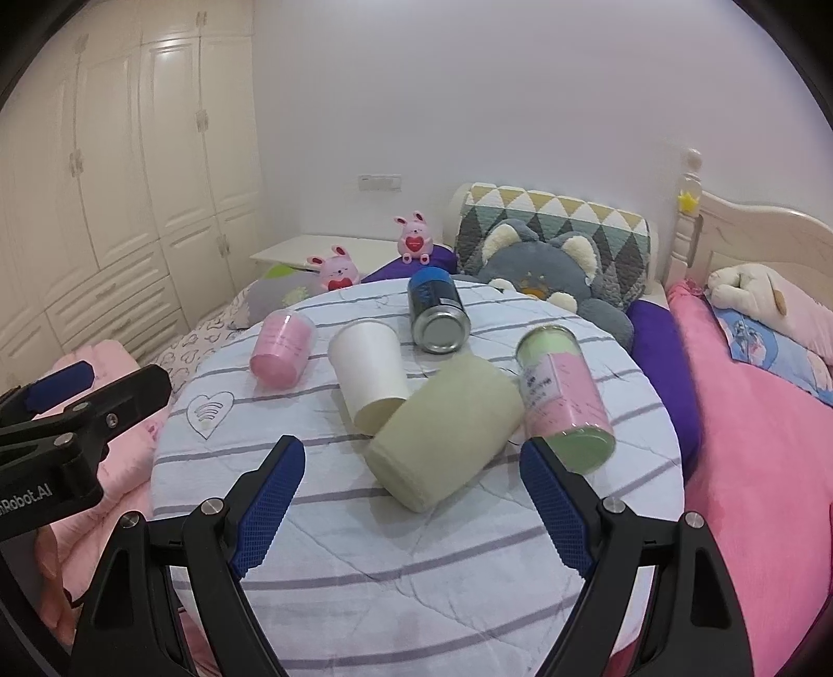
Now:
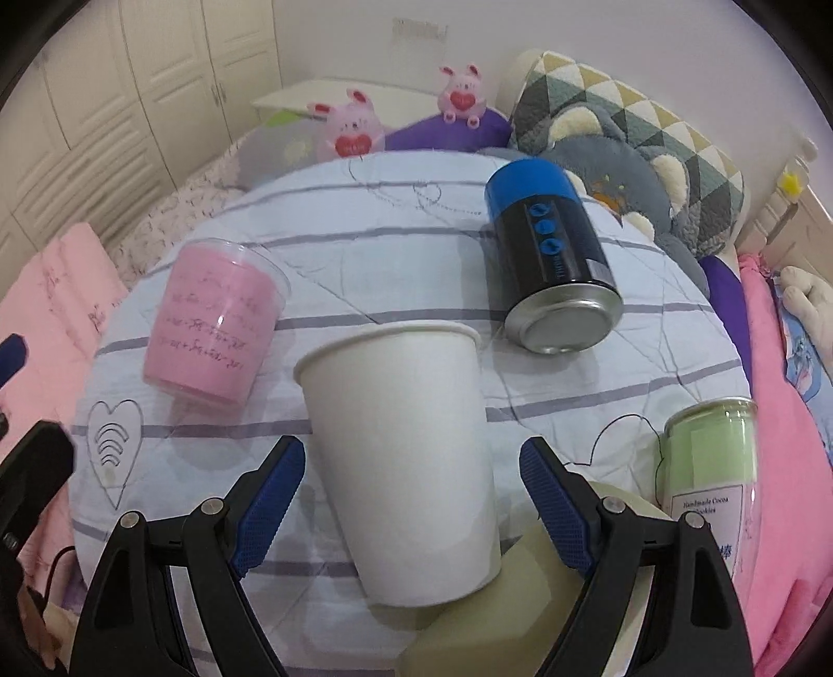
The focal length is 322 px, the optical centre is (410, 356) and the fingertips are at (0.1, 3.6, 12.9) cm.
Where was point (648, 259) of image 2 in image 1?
[520, 304]
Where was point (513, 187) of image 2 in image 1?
[414, 284]
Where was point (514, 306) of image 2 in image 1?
[413, 327]
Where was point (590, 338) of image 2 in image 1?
[455, 337]
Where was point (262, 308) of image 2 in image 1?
[307, 339]
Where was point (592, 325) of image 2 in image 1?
[452, 328]
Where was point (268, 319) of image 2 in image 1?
[308, 348]
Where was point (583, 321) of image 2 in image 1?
[446, 325]
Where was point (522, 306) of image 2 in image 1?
[416, 325]
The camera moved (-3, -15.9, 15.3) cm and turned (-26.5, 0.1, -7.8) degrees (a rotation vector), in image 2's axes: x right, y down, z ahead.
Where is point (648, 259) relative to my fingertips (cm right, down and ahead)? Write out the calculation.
In image 1: (520, 304)
Lens distortion: too large to triangulate
Depth by eye ≈ 21.8 cm
Right of the camera ≈ 21.2 cm
Down from the camera ≈ -8.6 cm
From the fingertips = (right, down, depth) - fingertips = (21.2, -8.6, 21.8) - (0.1, 3.6, 12.9) = (21.1, -12.2, 8.9) cm
Between the fingers? no
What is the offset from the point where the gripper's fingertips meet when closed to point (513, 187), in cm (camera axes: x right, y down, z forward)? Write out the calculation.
In image 1: (414, 284)
Lens distortion: too large to triangulate
Depth by eye ≈ 16.1 cm
Right of the camera ≈ 5.9 cm
Down from the camera ≈ -9.8 cm
From the fingertips = (right, down, depth) - fingertips = (5.9, -9.8, 16.1) - (0.1, 3.6, 12.9) = (5.8, -13.4, 3.2) cm
Between the fingers? no
